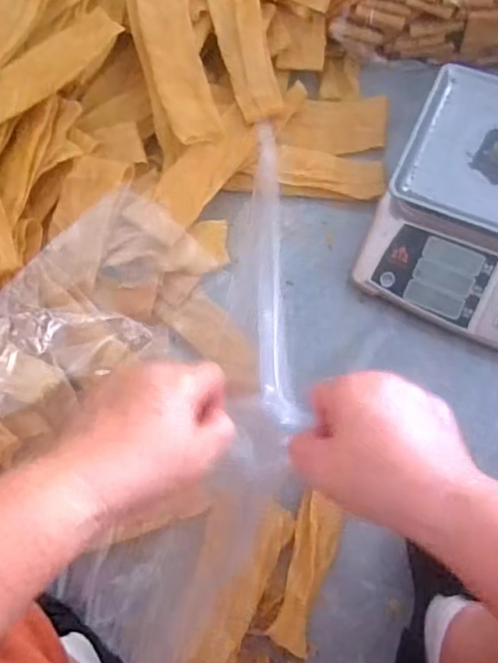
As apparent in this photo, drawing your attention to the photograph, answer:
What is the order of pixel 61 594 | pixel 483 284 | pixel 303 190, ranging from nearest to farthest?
pixel 61 594 < pixel 483 284 < pixel 303 190

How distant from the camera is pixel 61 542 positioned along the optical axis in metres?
0.261

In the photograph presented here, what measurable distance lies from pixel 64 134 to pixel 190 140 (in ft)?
0.572

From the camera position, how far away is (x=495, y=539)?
0.251m

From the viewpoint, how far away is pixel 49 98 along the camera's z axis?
754mm

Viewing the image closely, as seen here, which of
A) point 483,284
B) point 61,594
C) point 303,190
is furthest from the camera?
point 303,190

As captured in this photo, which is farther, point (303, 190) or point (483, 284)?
point (303, 190)

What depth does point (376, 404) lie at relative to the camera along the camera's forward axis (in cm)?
31.0

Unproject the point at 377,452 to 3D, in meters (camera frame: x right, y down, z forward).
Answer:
(0.066, 0.062, 0.295)

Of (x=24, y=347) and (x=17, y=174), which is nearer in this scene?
(x=24, y=347)

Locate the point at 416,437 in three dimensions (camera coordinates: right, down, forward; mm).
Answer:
(87, 55, 298)

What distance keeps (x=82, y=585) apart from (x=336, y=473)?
0.395 meters

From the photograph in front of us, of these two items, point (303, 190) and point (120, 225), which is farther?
point (303, 190)

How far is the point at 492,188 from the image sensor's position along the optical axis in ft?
2.350

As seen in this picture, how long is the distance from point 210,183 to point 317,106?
25.3 cm

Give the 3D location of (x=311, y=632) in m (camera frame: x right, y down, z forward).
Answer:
(0.068, 0.326, 0.633)

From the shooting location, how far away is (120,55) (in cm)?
87.4

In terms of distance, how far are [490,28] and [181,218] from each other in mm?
561

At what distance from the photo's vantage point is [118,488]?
0.285 meters

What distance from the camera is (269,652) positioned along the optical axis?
626 millimetres

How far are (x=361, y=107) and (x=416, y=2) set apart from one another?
0.549 ft

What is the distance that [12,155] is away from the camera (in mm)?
737

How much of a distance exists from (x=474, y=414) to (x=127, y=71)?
0.721 m
